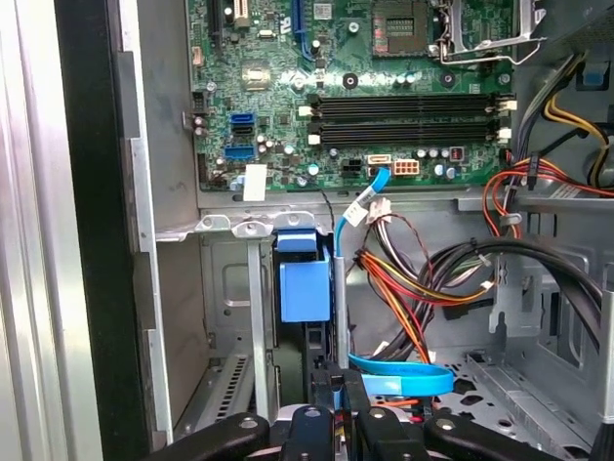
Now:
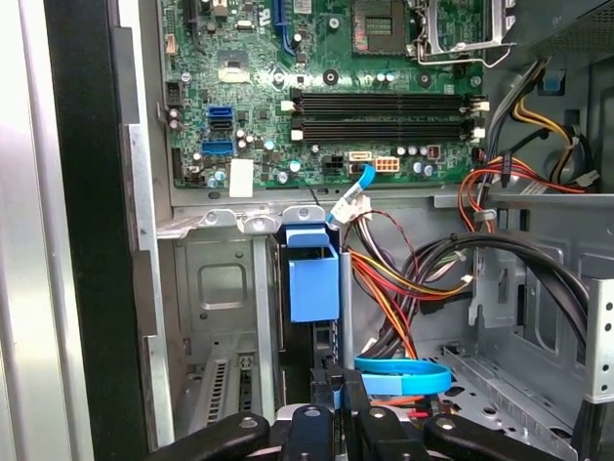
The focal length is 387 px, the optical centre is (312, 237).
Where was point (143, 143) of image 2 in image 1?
[143, 154]
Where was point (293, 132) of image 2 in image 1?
[310, 136]
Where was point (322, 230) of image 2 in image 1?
[312, 236]
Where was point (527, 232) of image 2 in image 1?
[554, 238]
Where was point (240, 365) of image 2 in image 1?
hidden
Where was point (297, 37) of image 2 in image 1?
[315, 43]
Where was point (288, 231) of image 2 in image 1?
[279, 236]
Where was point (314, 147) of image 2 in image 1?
[332, 151]
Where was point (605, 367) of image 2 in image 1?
out of view
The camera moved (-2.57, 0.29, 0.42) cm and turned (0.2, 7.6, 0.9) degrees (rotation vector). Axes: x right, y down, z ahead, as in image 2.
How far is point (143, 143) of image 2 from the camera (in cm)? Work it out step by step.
Same point in image 1: (143, 154)
Lens distortion: small
With the camera's turn undone = (143, 154) rotated by (-0.2, -7.6, -0.9) degrees = (76, 153)
Parallax in x = 76 - 143 = -67 px
Pixels from centre = 76 - 312 = -236 px
Depth = (focal length * move right - pixels from centre * move ahead) / parallax = (387 * (-2.57) - (-236) * 0.42) / (-67) = (-994.59 - (-99.12)) / (-67) = -895.47 / (-67) = 13.4 cm
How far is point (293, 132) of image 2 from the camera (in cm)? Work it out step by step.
Same point in image 1: (310, 136)
Lens distortion: small
With the camera's turn undone = (310, 136) rotated by (-0.2, -7.6, -0.9) degrees = (257, 137)
Parallax in x = 257 - 293 = -36 px
Pixels from centre = 257 - 312 = -55 px
Depth = (focal length * move right - pixels from centre * move ahead) / parallax = (387 * (-2.57) - (-55) * 0.42) / (-36) = (-994.59 - (-23.1)) / (-36) = -971.49 / (-36) = 27.0 cm
